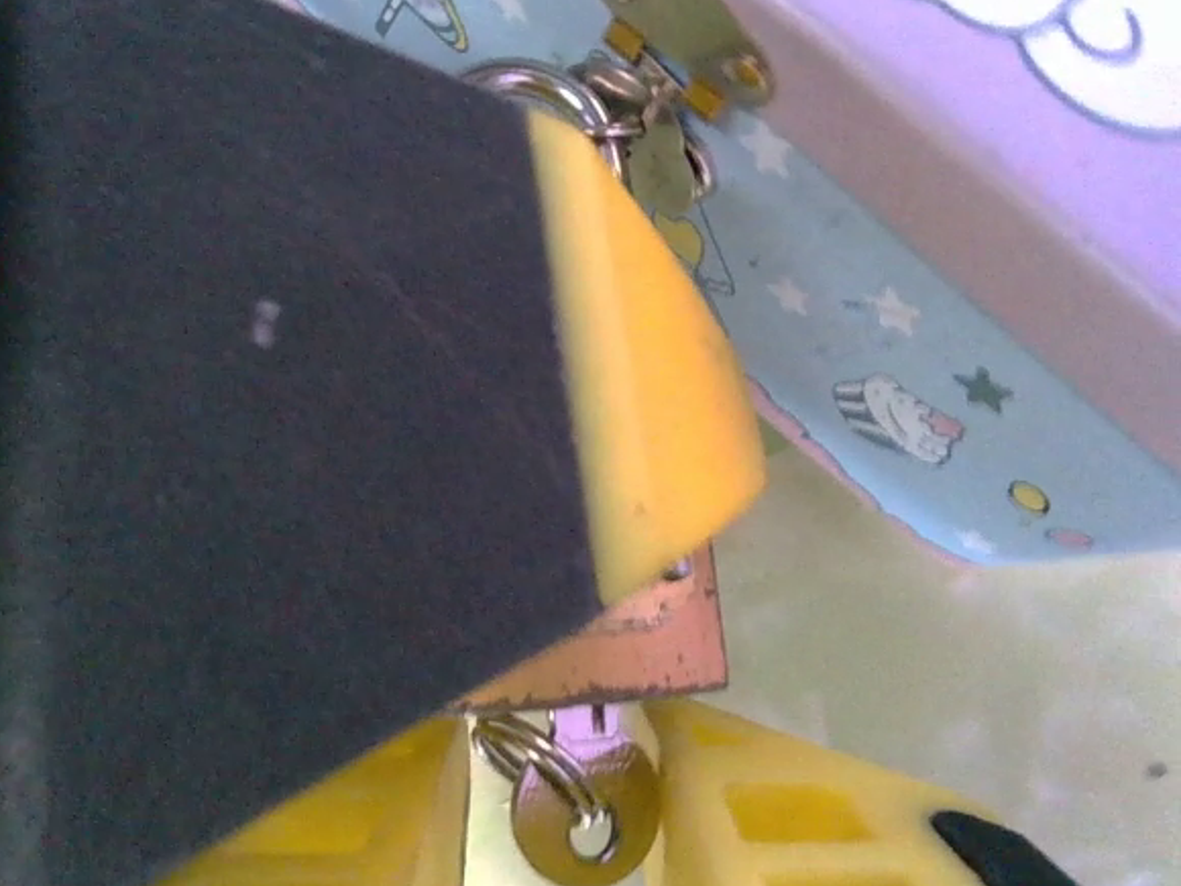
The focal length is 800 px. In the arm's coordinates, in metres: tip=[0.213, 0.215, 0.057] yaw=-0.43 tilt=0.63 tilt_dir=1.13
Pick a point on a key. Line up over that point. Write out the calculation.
Key: at (581, 852)
Where the gripper would land: (549, 735)
Error right in the image: about 0.004 m
Error up in the image: about -0.010 m
Image right, in the arm's axes = (cos(yaw), sin(yaw)) = (cos(-0.43), sin(-0.43)) = (0.909, -0.417)
Image up, in the arm's axes = (-sin(yaw), cos(yaw)) = (0.417, 0.909)
Move = error right * image right + error up * image up = 0.004 * (0.909, -0.417) + (-0.010) * (0.417, 0.909) = (-0.001, -0.011) m
New position = tip + move = (0.213, 0.215) + (-0.001, -0.011) = (0.212, 0.204) m
Distance to move = sqrt((-0.001)^2 + (-0.011)^2) = 0.011 m
Lined up before the move (within 0.02 m)? 0.011 < 0.02, so yes
